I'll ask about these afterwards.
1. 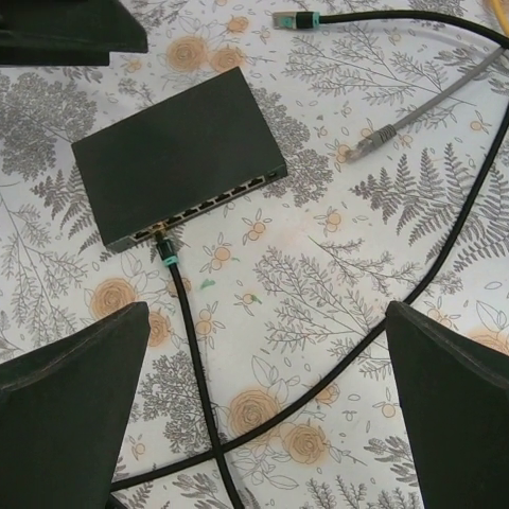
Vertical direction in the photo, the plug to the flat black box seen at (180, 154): up.
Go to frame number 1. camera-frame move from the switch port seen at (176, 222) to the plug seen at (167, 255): 0 cm to the left, 3 cm down and 1 cm back
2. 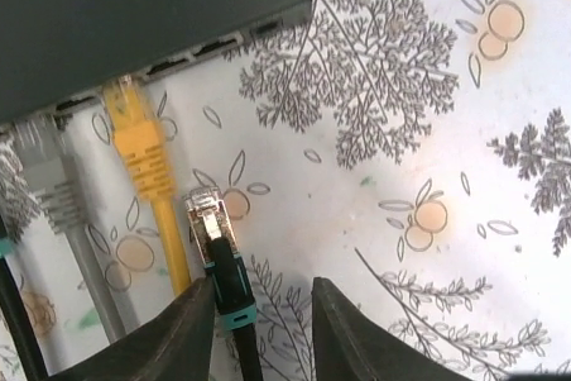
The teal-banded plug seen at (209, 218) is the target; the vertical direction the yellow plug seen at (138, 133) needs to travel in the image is down.
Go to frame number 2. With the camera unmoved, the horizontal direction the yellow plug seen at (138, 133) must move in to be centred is right.
